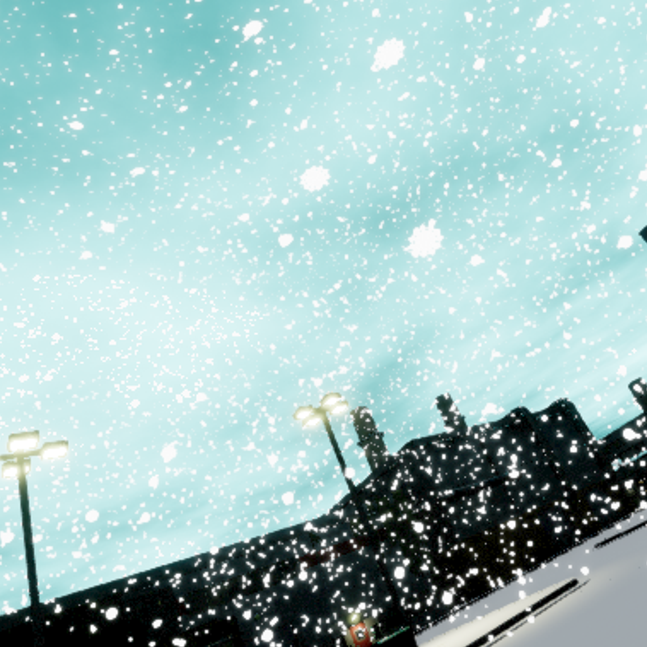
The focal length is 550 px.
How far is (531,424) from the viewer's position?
65785 mm

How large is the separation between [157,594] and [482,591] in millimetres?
31677

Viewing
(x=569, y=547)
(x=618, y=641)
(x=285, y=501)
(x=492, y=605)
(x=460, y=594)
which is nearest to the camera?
(x=285, y=501)

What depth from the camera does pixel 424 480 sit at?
55822 millimetres

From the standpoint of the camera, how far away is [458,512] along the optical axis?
54647 millimetres

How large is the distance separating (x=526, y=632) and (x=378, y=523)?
122 feet

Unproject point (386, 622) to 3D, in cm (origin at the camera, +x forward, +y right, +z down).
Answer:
(4454, 551, 2418)

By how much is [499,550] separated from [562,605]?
42914 millimetres

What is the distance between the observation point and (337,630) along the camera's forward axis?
42.2m

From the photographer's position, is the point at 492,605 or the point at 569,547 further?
the point at 569,547

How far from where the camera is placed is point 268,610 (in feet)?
136

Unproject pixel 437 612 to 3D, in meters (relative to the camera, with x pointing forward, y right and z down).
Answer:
(46.79, 10.23, 24.88)

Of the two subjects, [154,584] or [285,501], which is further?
[154,584]

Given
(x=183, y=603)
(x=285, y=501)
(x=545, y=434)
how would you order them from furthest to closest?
(x=545, y=434) > (x=183, y=603) > (x=285, y=501)

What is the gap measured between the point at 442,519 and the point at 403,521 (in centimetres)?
535

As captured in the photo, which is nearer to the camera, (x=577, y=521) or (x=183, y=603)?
(x=183, y=603)

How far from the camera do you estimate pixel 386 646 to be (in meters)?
18.0

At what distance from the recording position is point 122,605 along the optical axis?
28003mm

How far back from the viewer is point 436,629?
37.9m

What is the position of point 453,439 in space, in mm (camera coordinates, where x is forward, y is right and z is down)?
(60626, 15111, 13152)

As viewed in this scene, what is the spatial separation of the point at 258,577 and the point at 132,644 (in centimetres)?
1427

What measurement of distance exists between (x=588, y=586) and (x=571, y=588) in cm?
125

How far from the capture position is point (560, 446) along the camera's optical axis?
68.5 m
